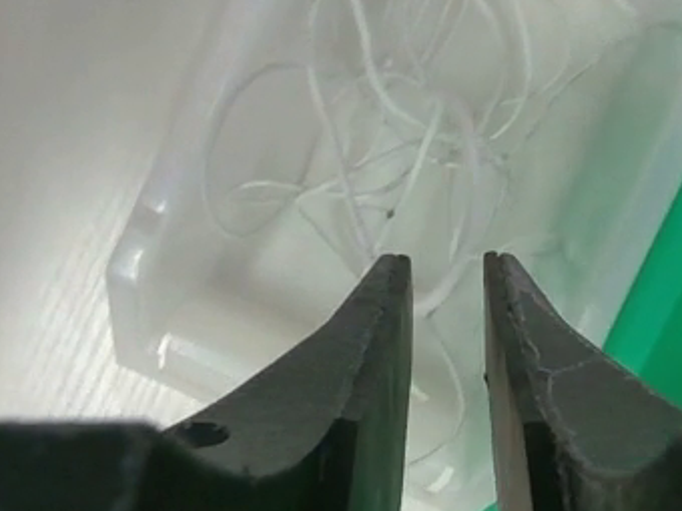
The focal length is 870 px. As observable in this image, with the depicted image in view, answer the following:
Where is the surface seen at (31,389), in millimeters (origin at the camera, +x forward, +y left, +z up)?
(318, 104, -45)

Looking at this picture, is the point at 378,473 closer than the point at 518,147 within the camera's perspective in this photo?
Yes

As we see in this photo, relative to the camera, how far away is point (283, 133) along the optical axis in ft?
0.96

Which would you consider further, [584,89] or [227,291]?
[227,291]

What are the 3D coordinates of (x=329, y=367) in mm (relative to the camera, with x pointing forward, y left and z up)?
(96, 1, -12)

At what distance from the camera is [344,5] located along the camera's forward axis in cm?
28.5

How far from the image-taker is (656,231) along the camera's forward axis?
211mm

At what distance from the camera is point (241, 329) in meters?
0.30

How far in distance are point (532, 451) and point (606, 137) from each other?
0.22 m

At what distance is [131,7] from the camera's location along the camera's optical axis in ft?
0.96

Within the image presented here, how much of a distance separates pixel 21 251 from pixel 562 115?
0.621ft

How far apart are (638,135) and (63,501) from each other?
22.1 cm

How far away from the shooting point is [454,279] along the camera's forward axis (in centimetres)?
29.2

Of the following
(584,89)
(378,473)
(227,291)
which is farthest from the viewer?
(227,291)

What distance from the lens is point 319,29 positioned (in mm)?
287

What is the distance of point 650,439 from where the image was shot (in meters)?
0.07

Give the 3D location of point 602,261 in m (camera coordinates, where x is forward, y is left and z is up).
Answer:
(0.216, -0.067, -0.002)

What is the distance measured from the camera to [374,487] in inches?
3.49

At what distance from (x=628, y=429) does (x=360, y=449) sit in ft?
0.08

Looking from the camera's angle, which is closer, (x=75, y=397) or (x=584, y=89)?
(x=584, y=89)

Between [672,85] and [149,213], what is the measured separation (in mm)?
140

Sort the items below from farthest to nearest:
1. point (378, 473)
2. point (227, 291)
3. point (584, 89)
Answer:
1. point (227, 291)
2. point (584, 89)
3. point (378, 473)
